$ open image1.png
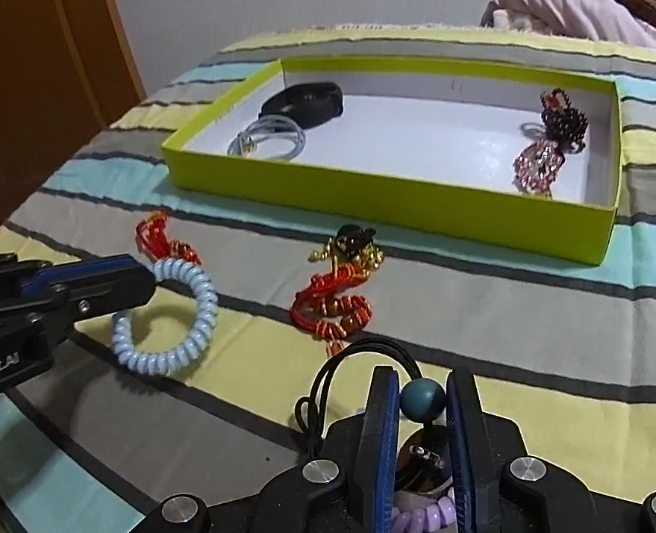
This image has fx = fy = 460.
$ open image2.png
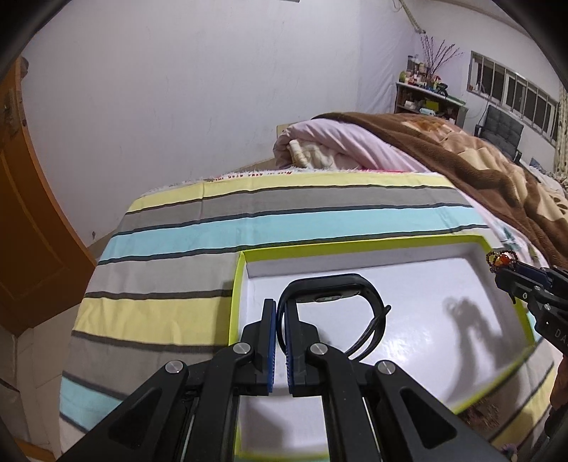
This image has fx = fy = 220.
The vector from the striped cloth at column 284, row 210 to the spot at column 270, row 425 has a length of 22.3 cm.
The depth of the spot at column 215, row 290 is 18.7 cm.
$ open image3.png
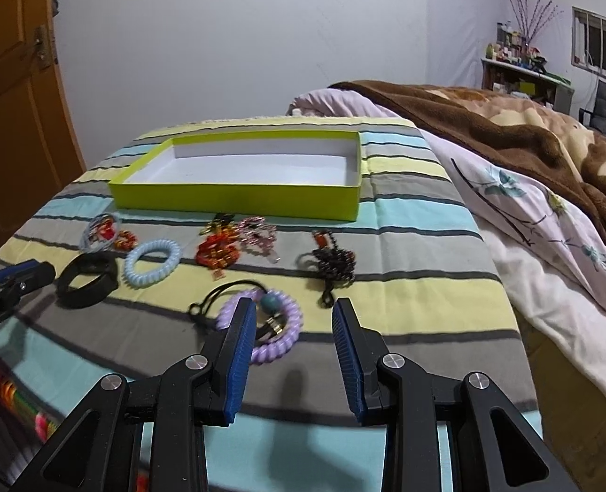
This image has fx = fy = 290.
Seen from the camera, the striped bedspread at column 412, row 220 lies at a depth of 24.3 cm.
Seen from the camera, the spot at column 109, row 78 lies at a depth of 94.7 cm.
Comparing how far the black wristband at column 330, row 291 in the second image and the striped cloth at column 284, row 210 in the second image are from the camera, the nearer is the black wristband.
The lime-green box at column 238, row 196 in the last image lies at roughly 25.3 cm from the camera.
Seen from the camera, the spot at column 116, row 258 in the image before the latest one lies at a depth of 21.4 cm.
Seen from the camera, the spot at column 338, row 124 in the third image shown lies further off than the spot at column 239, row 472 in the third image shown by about 37.4 cm.
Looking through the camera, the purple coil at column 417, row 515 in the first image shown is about 12.7 cm away.
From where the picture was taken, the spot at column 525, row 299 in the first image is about 18.4 cm away.
